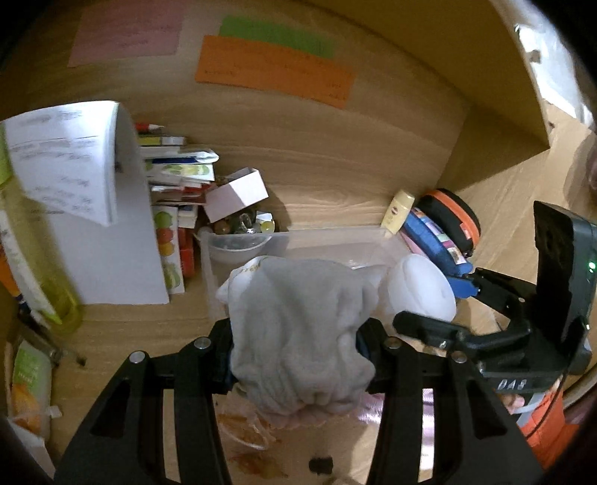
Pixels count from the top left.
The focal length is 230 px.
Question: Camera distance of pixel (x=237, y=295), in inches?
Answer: 3.7 in

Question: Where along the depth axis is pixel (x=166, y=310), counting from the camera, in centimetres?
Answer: 21.5 cm

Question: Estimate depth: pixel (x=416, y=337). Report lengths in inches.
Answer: 5.0 in

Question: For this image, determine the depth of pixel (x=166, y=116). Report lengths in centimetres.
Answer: 20.9 cm

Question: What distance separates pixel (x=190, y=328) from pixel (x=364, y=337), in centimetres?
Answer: 19.5 cm

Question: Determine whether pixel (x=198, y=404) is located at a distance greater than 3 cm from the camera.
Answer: yes

